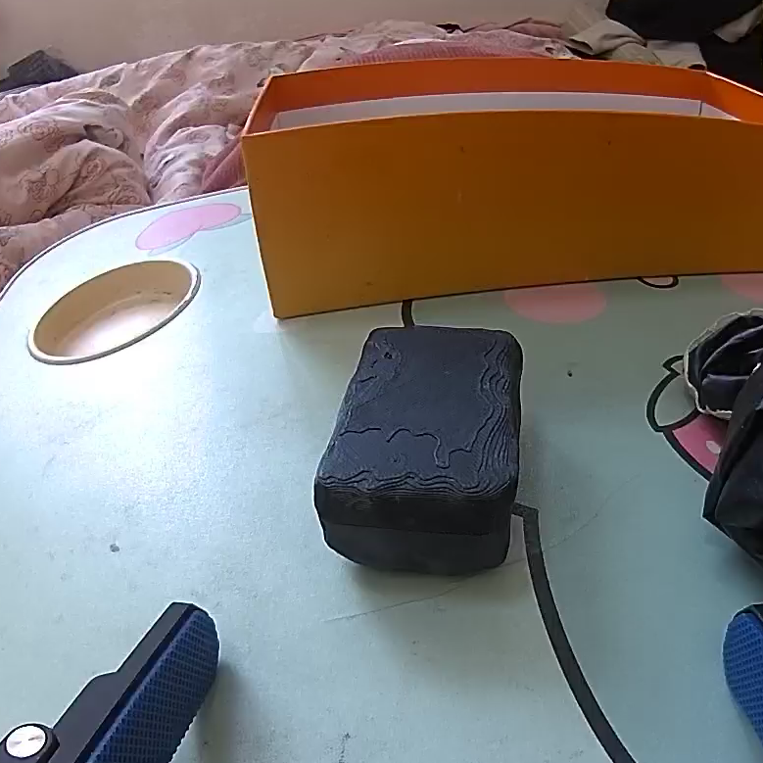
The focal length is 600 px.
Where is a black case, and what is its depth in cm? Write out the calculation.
Pixel: (419, 469)
Endpoints: (330, 443), (518, 455)
Size in the image = √((518 - 330)² + (455 - 443)²) = 188 px
True size ≈ 3.8 cm
Distance from the camera = focal length · true size / size in the image = 600 · 3.8 / 188 = 12.1 cm
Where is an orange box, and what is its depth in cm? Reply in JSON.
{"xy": [468, 173], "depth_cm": 17.5}
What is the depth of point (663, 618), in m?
0.123
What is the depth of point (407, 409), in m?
0.125
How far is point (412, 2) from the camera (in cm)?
102.3
